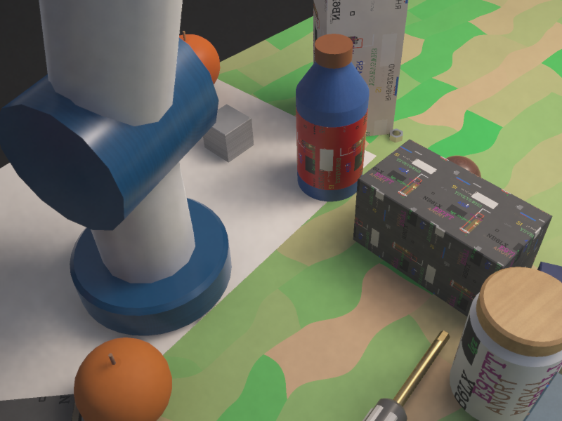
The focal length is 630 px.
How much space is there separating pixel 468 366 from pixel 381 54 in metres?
0.298

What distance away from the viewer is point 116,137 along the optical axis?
35.7 centimetres

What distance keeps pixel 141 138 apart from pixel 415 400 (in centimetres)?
25.9

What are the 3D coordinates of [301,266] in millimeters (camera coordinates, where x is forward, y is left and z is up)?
(527, -17, -47)

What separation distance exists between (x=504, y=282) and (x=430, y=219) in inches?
3.57

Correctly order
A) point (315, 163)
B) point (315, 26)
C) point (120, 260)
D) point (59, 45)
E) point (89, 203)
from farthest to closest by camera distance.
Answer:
point (315, 26) > point (315, 163) > point (120, 260) > point (89, 203) > point (59, 45)

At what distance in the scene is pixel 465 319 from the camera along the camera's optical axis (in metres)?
0.485

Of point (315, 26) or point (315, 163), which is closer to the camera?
point (315, 163)

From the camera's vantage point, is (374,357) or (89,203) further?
(374,357)

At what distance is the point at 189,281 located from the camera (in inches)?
18.71

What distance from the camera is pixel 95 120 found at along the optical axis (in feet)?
1.152

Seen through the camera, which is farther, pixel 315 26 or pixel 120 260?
pixel 315 26

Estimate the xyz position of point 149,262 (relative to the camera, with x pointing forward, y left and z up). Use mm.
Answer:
(460, 96, -38)

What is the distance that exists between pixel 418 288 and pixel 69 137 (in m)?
0.297

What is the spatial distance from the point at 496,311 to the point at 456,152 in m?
0.283

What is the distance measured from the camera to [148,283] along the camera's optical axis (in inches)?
18.71

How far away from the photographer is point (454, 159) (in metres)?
0.550

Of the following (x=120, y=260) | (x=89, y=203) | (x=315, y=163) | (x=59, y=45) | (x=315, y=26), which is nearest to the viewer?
(x=59, y=45)

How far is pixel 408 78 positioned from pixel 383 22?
0.171 metres

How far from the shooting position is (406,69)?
0.722m

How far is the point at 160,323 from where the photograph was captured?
47.1 cm

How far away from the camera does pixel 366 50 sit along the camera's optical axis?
1.858 ft

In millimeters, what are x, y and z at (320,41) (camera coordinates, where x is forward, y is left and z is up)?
(497, -31, 135)
